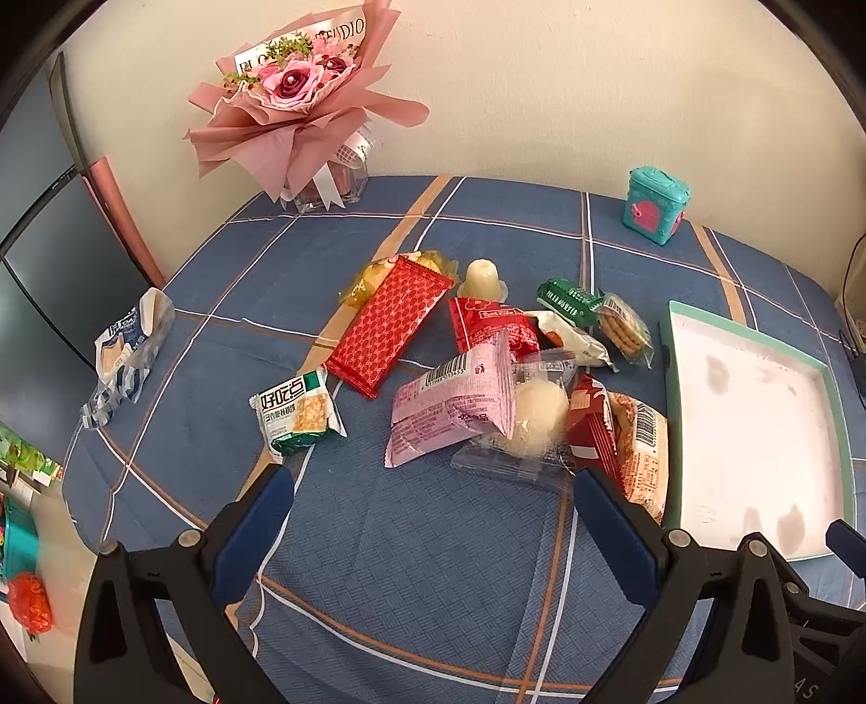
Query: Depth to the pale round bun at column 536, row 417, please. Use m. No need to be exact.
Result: 0.19 m
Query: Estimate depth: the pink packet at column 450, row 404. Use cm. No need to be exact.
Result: 19 cm
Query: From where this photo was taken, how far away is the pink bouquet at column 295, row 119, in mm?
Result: 304 mm
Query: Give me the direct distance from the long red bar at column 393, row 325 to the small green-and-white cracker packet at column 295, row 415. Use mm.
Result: 106 mm
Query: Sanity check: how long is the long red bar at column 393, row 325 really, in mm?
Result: 118 mm
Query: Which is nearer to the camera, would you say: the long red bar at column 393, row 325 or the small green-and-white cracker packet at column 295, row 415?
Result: the small green-and-white cracker packet
